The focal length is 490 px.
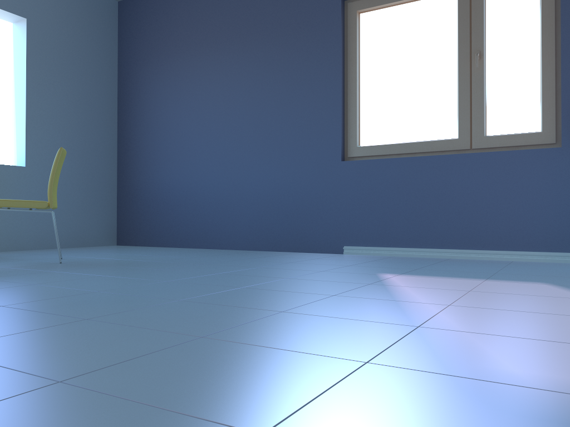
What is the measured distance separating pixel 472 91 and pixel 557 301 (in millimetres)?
2113

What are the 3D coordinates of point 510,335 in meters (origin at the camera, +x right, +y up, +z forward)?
(0.51, -0.28, 1.12)

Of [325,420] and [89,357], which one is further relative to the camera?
[89,357]

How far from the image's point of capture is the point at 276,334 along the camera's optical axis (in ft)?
3.68

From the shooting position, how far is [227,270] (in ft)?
8.38

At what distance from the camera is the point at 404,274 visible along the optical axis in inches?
92.7

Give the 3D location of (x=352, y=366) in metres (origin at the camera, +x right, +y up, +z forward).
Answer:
(0.12, -0.27, 0.88)

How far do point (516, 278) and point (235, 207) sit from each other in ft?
8.42

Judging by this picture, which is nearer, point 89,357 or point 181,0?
point 89,357

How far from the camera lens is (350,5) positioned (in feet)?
12.5

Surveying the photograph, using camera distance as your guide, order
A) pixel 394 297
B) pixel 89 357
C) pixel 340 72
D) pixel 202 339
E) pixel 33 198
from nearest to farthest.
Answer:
pixel 89 357
pixel 202 339
pixel 394 297
pixel 340 72
pixel 33 198

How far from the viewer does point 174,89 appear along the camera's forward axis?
15.3ft

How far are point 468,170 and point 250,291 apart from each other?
82.9 inches

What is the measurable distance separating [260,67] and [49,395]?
3753 mm

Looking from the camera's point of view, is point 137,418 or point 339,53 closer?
point 137,418

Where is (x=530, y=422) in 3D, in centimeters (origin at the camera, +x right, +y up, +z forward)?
(32, -27, 64)

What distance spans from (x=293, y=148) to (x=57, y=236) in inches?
73.3

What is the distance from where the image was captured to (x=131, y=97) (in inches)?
195

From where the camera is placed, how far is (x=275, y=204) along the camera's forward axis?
4.08 meters

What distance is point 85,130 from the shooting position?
4.71 meters

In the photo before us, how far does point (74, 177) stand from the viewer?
15.1 feet

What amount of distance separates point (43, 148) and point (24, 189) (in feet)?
1.34

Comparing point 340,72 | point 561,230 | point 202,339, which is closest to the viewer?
point 202,339
